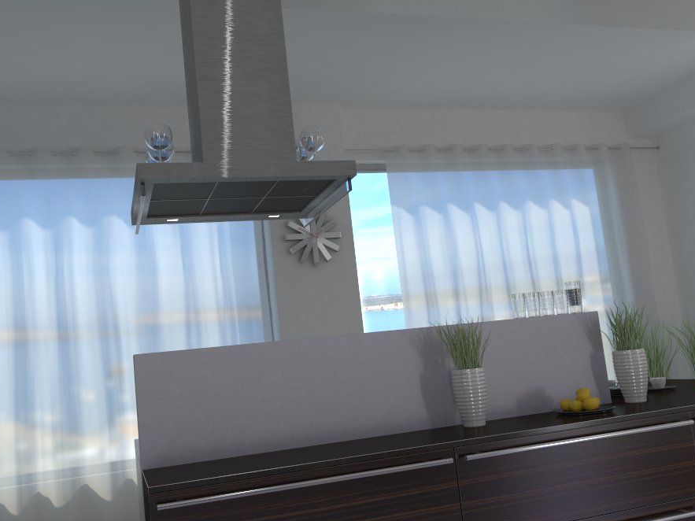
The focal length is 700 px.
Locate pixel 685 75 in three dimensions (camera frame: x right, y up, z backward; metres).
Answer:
(3.20, 1.74, -6.72)

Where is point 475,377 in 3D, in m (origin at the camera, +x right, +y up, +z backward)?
(0.54, -0.50, -2.97)

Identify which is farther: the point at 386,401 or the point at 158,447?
the point at 386,401

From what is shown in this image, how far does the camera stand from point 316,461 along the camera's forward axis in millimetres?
2425

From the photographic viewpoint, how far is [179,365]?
2.78 m

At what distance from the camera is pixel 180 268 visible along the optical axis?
5.72 m

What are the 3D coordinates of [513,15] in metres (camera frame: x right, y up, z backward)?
(1.03, 1.53, -4.41)

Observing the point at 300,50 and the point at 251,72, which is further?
the point at 300,50

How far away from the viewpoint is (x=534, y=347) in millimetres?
3310

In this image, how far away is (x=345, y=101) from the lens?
20.9ft

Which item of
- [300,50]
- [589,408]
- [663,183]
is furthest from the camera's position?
[663,183]

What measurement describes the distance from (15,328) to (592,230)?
17.7ft

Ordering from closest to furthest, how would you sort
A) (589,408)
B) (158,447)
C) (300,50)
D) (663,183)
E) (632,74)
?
(158,447) → (589,408) → (300,50) → (632,74) → (663,183)

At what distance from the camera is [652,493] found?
283cm

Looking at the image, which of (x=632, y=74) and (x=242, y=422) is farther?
(x=632, y=74)

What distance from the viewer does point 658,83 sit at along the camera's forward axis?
22.4 feet

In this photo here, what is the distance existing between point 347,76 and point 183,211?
2.68 m

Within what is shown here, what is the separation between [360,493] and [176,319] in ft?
11.6

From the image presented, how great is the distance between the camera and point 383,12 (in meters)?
4.18

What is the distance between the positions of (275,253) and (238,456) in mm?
3284

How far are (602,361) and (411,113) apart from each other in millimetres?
3918

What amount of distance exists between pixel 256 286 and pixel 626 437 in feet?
12.0

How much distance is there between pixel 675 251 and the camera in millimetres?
7443
